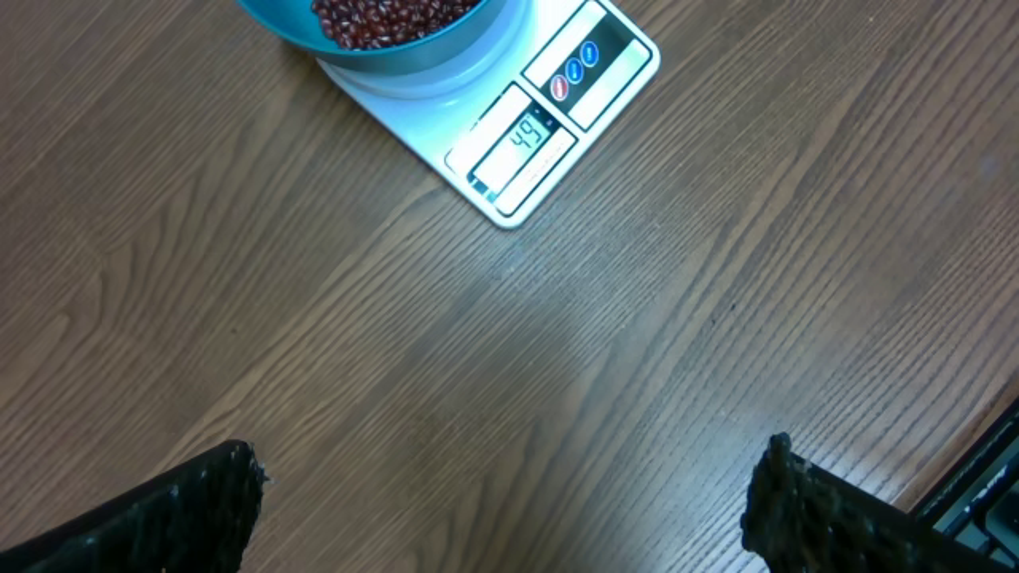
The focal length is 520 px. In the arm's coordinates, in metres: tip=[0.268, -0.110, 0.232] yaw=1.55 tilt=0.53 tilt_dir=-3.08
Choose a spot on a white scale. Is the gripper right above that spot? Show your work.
White scale: at (500, 113)
Spot straight below the gripper: (529, 367)
Gap right in the picture ≈ -0.018 m
Gap up in the picture ≈ 0.159 m
Picture right, in the arm's axes = (cos(yaw), sin(yaw)) = (cos(1.55), sin(1.55)) = (0.021, 1.000)
Picture up, in the arm's axes = (-sin(yaw), cos(yaw)) = (-1.000, 0.021)
Move = gap right × picture right + gap up × picture up = -0.018 × (0.021, 1.000) + 0.159 × (-1.000, 0.021) = (-0.159, -0.015) m
Target = tip + move = (0.268, -0.110) + (-0.159, -0.015) = (0.109, -0.125) m
Distance to move = √((-0.159)² + (-0.015)²) = 0.160 m
Lined up (within 0.02 m)? 0.160 ≥ 0.02, so no
